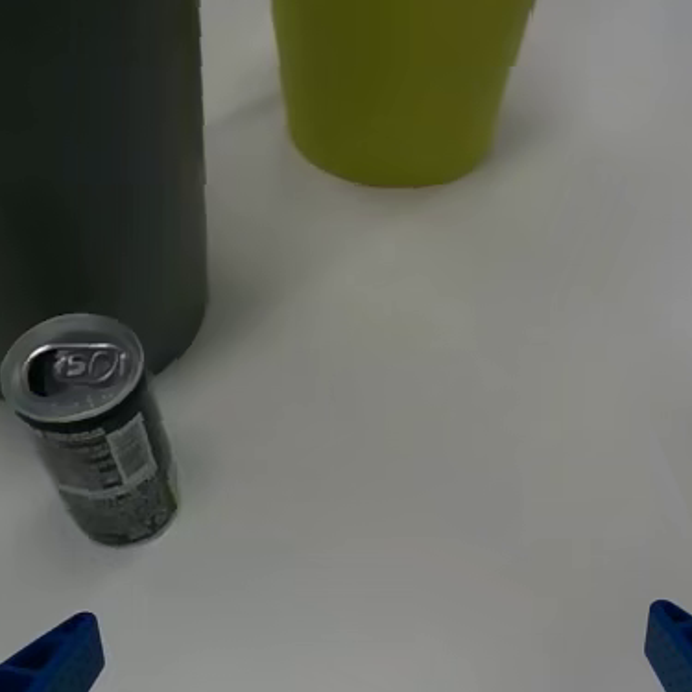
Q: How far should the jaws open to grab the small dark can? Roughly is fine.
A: 5cm
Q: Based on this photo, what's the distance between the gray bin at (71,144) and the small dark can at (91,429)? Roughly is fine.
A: 11cm
